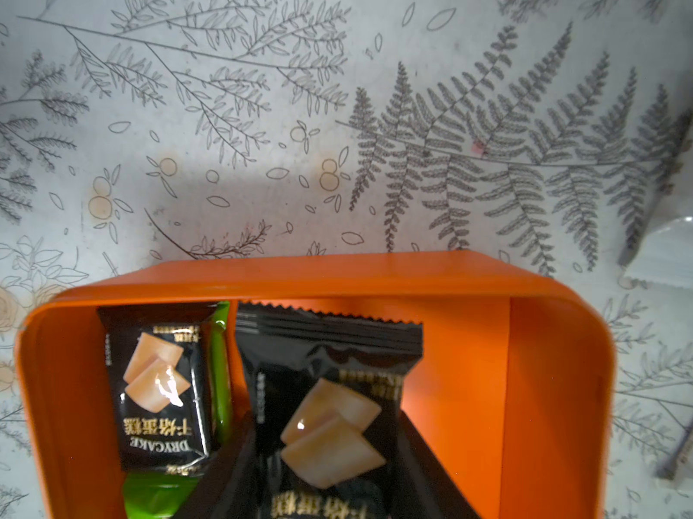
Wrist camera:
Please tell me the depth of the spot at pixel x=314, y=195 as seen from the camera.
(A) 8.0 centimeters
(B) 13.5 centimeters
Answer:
B
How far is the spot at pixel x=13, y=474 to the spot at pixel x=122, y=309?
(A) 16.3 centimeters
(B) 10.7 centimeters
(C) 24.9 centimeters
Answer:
A
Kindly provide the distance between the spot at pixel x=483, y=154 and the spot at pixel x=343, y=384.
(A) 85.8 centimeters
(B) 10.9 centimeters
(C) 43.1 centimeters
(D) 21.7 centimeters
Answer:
B
